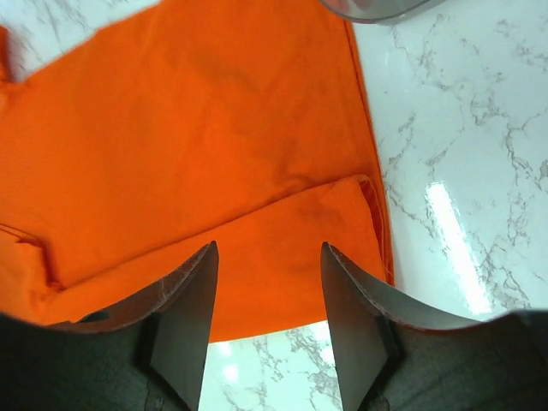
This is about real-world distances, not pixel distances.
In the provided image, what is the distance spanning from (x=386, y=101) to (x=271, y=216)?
0.13m

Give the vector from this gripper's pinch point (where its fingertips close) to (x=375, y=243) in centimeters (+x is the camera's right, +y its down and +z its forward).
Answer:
(8.0, 0.7, 10.4)

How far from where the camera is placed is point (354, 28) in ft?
0.84

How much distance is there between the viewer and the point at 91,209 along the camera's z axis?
37.0cm

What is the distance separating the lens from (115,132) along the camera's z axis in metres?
0.35

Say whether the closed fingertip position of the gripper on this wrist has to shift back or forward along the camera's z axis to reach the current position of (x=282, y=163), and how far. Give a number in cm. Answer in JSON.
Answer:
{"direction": "forward", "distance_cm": 13.3}

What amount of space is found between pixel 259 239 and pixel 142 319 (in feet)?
0.74

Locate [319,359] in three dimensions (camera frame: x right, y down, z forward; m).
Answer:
(0.042, 0.135, 0.294)

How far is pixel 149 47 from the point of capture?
320 mm

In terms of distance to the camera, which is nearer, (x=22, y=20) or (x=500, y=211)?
(x=500, y=211)

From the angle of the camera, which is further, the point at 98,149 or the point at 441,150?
the point at 98,149

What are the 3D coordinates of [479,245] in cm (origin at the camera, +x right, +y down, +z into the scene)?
(15.0, 2.8, 24.1)

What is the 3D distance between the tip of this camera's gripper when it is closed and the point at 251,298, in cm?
17.0

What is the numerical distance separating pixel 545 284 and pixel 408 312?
221mm

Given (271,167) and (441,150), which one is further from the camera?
(271,167)

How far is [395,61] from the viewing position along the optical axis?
0.814ft

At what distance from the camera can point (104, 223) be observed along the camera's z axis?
36.5cm

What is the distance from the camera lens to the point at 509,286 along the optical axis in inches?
9.30

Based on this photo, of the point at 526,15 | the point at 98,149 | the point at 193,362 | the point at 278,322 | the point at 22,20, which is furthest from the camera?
the point at 22,20

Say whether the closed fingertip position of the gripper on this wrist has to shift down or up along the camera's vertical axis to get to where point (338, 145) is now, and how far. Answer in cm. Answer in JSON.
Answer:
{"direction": "up", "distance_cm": 6.9}

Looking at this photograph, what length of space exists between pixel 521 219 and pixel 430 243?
0.199 feet

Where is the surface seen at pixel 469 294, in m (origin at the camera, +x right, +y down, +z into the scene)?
(0.146, 0.065, 0.246)

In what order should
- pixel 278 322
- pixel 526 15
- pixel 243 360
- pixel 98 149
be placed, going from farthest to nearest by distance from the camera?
pixel 98 149 → pixel 243 360 → pixel 278 322 → pixel 526 15

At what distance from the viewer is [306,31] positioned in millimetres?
267

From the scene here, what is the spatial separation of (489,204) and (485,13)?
0.427 feet

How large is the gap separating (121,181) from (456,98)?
0.32 m

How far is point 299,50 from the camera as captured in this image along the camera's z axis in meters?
0.27
